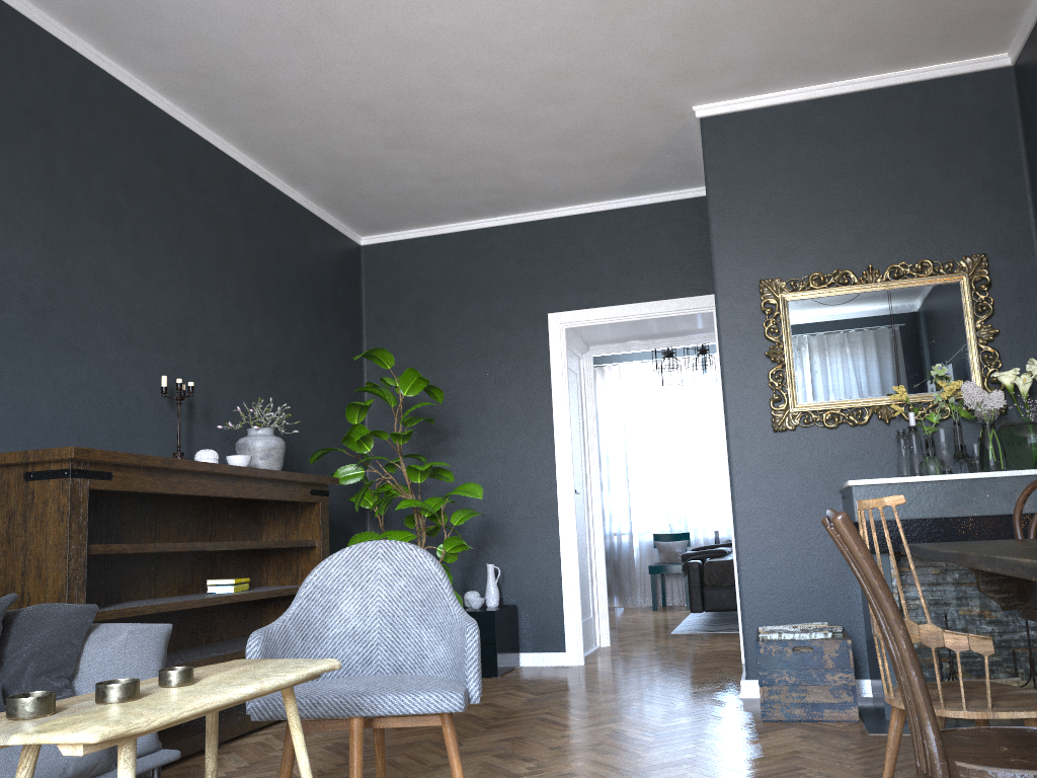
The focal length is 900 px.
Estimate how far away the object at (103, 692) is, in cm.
157.3
